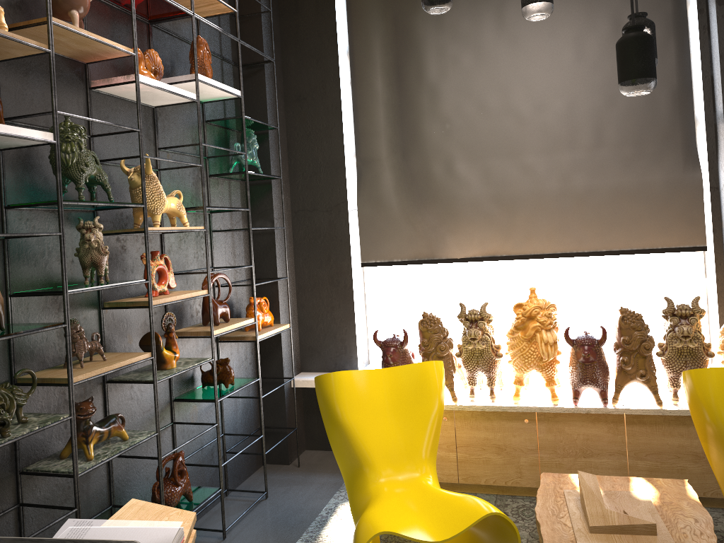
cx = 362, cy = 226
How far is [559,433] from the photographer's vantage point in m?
3.42

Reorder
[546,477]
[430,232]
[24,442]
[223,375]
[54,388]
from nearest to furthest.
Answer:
[24,442] < [54,388] < [546,477] < [223,375] < [430,232]

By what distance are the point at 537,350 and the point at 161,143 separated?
232 cm

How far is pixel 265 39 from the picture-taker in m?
4.31

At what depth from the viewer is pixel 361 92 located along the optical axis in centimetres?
438

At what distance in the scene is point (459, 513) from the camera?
2493mm

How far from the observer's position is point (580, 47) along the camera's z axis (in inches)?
156

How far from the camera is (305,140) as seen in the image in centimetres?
451

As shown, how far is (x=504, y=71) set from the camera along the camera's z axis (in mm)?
4095

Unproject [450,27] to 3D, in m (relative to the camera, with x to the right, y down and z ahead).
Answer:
(0.59, -1.33, 4.18)

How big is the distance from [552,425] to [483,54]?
2343 mm

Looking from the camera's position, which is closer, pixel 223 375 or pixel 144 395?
pixel 144 395

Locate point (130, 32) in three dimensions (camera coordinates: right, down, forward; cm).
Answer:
(-118, -99, 319)

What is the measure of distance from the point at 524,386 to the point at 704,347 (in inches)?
37.1

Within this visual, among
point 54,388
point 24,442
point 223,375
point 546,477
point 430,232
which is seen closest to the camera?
point 24,442

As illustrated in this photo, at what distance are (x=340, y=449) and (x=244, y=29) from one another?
286 cm

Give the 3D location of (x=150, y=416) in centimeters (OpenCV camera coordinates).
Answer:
(-106, 96, 314)

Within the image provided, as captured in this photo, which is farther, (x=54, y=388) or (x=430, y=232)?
(x=430, y=232)

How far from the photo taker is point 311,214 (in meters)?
4.50

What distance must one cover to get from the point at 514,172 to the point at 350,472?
2.16 m

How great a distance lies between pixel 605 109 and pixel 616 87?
5.8 inches

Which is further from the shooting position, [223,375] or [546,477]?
[223,375]

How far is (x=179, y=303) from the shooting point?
136 inches
